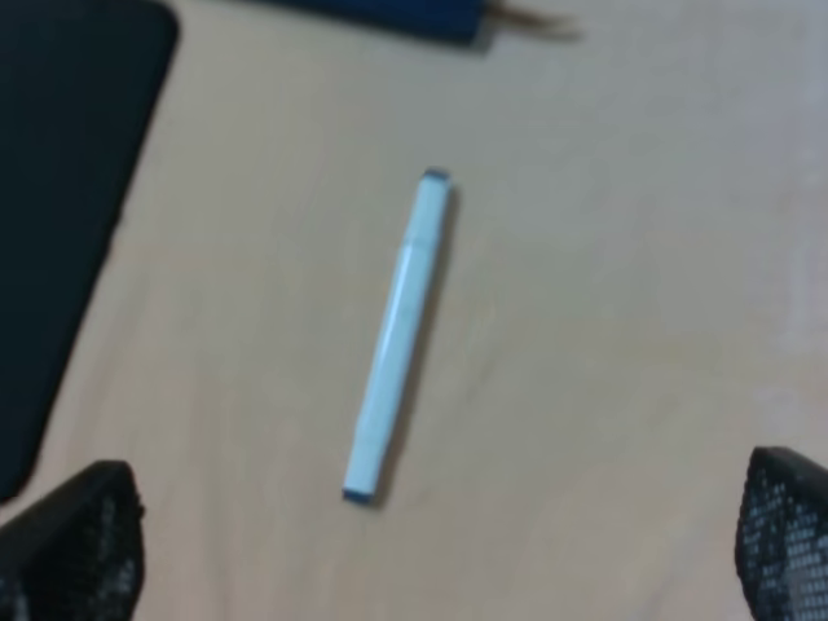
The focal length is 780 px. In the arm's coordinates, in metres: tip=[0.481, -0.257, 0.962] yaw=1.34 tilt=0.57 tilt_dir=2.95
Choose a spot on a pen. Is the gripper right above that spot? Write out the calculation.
Pen: pixel (423, 233)
Going straight down, the gripper lands at: (434, 476)
Offset right in the image: about -0.003 m
Offset up in the image: about 0.102 m
Image right, in the arm's axes = (cos(yaw), sin(yaw)) = (cos(1.34), sin(1.34)) = (0.229, 0.973)
Image up, in the arm's axes = (-sin(yaw), cos(yaw)) = (-0.973, 0.229)
Move = offset right * image right + offset up * image up = -0.003 * (0.229, 0.973) + 0.102 * (-0.973, 0.229) = (-0.100, 0.020) m
New position = tip + move = (0.481, -0.257) + (-0.100, 0.020) = (0.381, -0.237) m
Distance to move = sqrt((-0.100)^2 + 0.020^2) = 0.102 m
Lined up (within 0.02 m)? 0.102 >= 0.02, so no
